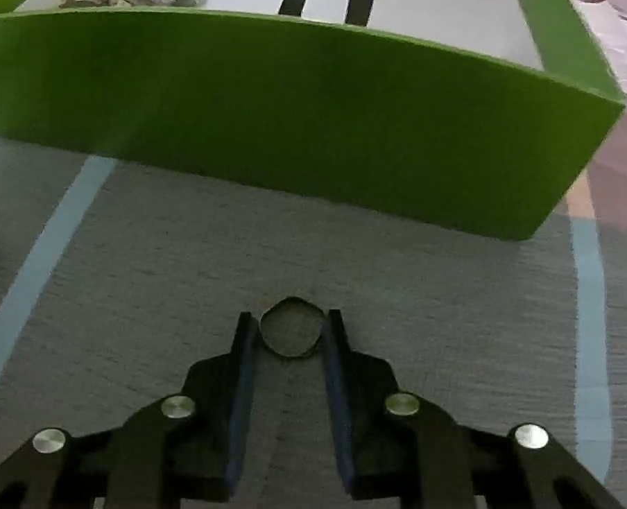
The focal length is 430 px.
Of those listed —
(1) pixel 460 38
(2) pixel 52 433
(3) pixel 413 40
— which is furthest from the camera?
(1) pixel 460 38

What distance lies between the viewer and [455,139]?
4.51 inches

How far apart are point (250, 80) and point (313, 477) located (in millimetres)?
114

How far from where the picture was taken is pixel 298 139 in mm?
130

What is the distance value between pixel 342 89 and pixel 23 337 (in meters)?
0.13

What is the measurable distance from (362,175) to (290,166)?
0.080 feet

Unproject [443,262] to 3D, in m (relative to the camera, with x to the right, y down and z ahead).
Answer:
(0.046, 0.003, 0.147)

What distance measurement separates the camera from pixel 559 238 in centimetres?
15.5

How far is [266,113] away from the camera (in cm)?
12.2

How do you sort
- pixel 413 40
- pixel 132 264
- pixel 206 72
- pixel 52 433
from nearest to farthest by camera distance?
pixel 52 433 → pixel 413 40 → pixel 206 72 → pixel 132 264

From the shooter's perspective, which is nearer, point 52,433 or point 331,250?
point 52,433

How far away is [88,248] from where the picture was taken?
14.2 centimetres

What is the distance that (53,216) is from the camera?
5.81 inches

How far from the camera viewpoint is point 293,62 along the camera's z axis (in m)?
0.10

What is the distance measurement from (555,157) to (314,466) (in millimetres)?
114

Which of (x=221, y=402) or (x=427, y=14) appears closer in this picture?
(x=221, y=402)

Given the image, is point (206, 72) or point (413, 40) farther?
point (206, 72)

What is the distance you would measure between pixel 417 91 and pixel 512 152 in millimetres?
35

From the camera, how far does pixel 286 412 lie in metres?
0.12

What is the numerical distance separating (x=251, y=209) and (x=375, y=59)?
0.07 metres

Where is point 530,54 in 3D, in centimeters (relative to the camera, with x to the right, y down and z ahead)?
(10.1, -8.8, 16.1)

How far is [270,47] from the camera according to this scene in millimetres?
100

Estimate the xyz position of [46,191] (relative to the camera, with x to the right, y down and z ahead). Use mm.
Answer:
(-112, -25, 153)
